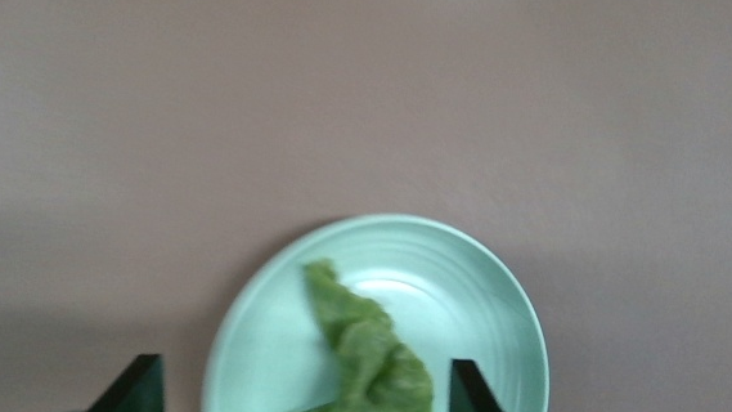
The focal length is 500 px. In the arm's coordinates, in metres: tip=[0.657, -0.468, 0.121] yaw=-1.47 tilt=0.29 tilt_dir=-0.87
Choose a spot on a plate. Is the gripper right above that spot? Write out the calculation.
Plate: pixel (456, 304)
Going straight down, the gripper lands at: (272, 325)
Error right in the image ~ 0.111 m
Error up in the image ~ 0.005 m
Image right, in the arm's axes = (cos(yaw), sin(yaw)) = (cos(-1.47), sin(-1.47)) = (0.101, -0.995)
Image up, in the arm's axes = (-sin(yaw), cos(yaw)) = (0.995, 0.101)
Move = error right * image right + error up * image up = 0.111 * (0.101, -0.995) + 0.005 * (0.995, 0.101) = (0.016, -0.110) m
Target = tip + move = (0.657, -0.468) + (0.016, -0.110) = (0.673, -0.578) m
Distance to move = sqrt(0.016**2 + (-0.110)**2) = 0.111 m
Lined up (within 0.02 m)? 0.111 >= 0.02, so no
